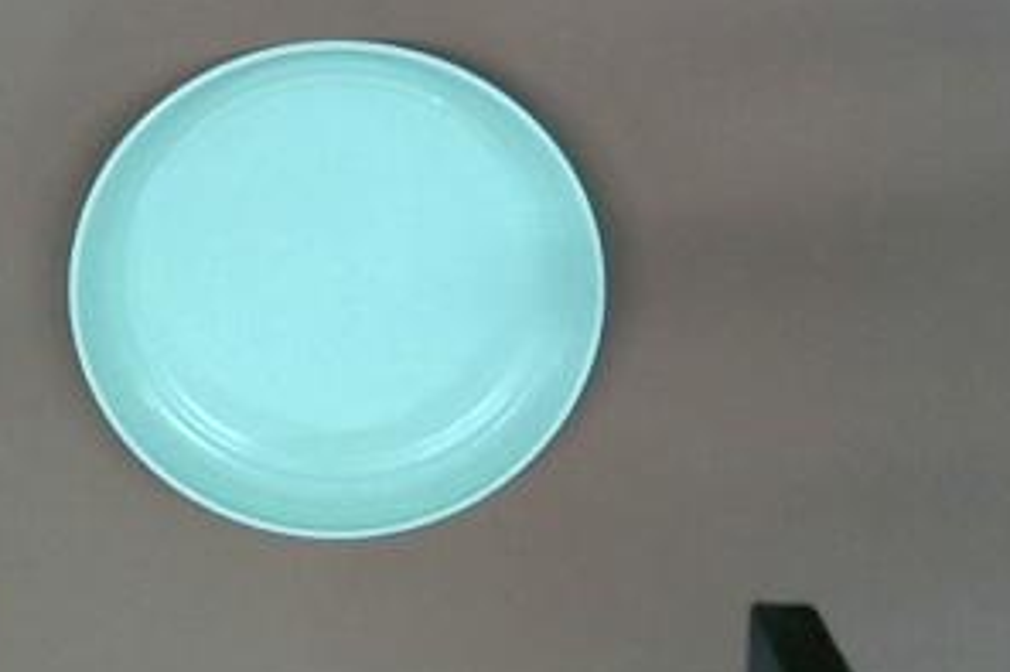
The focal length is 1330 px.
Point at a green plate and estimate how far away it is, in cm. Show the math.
Pixel: (339, 288)
Opposite edges: (69, 289), (605, 289)
Span in the image = 605 - 69 = 536 px
True span ≈ 19.9 cm
Distance from the camera = focal length * true span / span in the image = 1330 * 19.9 / 536 = 49.4 cm
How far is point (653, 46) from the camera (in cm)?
49.6
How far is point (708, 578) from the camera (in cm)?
55.7
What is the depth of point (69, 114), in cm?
49.0
